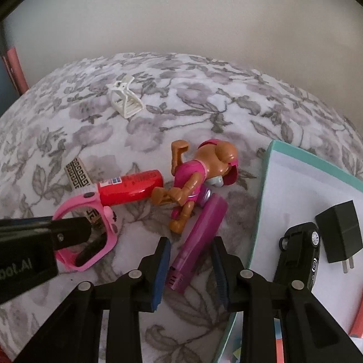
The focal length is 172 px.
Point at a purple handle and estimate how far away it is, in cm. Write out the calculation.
Location: (199, 245)
Edges: (186, 237), (207, 248)
Size in pixels = sqrt((207 - 186)**2 + (248 - 237)**2) = 24 px
Physical size ~ 1.7 cm
Distance = focal length * physical size / size in pixels = 172 * 1.7 / 24 = 12.2 cm
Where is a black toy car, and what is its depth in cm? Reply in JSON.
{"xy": [301, 251], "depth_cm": 9.8}
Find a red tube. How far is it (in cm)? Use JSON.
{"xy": [130, 184], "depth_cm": 12.1}
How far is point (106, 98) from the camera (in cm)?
20.9
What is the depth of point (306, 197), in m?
0.14
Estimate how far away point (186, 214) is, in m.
0.13
